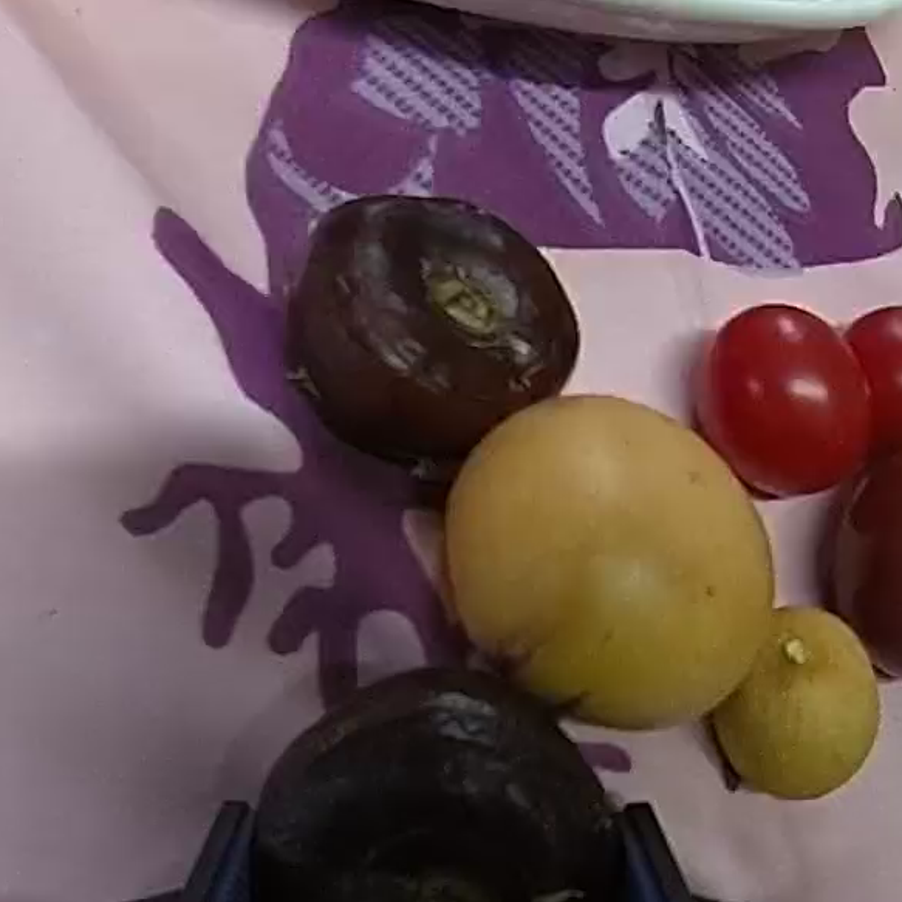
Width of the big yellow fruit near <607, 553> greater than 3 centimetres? yes
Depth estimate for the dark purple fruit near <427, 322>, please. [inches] 5.0 inches
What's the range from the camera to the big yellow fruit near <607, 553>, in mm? 108 millimetres
